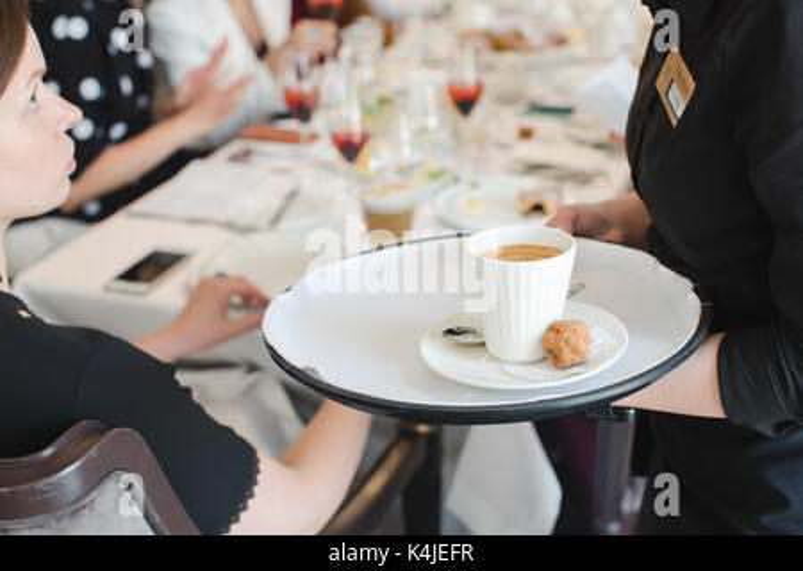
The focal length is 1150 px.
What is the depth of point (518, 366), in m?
0.85
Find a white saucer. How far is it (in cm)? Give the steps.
Pixel: (521, 373)
Edge pixels: (425, 361), (627, 345)
Size in pixels = sqrt((627 - 425)**2 + (361 - 345)**2) = 203 px
Actual size ~ 15.0 cm
Distance = focal length * actual size / size in pixels = 1150 * 15.0 / 203 = 85.0 cm
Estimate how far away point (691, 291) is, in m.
0.90
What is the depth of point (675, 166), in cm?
87.1
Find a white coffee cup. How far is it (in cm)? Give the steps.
Pixel: (521, 289)
Edge pixels: (514, 361), (529, 227)
Size in pixels = sqrt((529 - 514)**2 + (361 - 227)**2) = 135 px
Actual size ~ 9.9 cm
Distance = focal length * actual size / size in pixels = 1150 * 9.9 / 135 = 84.3 cm
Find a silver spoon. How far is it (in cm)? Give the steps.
Pixel: (477, 332)
Edge pixels: (450, 339), (584, 286)
Size in pixels = sqrt((584 - 450)**2 + (339 - 286)**2) = 144 px
Actual size ~ 11.1 cm
Distance = focal length * actual size / size in pixels = 1150 * 11.1 / 144 = 88.6 cm
